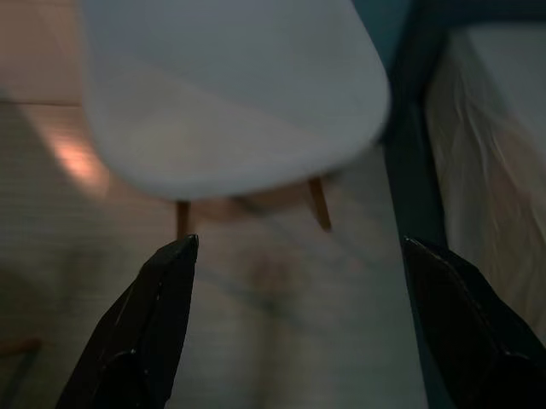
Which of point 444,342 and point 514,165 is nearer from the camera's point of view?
point 444,342

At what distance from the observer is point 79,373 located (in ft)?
0.204

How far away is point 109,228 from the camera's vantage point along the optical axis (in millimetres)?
844

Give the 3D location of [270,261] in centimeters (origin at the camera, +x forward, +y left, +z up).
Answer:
(82.0, 0.8, -14.1)

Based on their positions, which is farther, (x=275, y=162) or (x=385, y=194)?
(x=385, y=194)

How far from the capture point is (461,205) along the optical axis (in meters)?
0.516

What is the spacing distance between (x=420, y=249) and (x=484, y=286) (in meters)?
0.024

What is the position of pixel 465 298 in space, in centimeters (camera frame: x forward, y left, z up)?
(7.7, -4.3, -2.2)

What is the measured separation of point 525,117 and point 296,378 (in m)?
0.649

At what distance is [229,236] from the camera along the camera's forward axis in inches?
33.79

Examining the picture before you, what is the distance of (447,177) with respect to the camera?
1.878 ft

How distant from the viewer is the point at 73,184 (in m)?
0.894

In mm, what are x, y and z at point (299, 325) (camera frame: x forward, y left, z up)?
(783, -56, -282)

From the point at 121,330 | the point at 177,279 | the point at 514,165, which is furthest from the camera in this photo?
the point at 514,165

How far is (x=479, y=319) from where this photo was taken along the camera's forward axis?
7.2cm

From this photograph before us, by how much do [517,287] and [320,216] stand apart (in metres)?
0.505

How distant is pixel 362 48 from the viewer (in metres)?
0.519

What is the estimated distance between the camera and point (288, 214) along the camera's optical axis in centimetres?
88.6

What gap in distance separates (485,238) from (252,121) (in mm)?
347

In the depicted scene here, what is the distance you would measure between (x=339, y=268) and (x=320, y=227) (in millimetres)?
112

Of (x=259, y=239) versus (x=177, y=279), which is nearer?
(x=177, y=279)

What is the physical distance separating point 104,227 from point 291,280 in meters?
0.473

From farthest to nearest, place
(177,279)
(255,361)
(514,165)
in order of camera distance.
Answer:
(255,361) → (514,165) → (177,279)
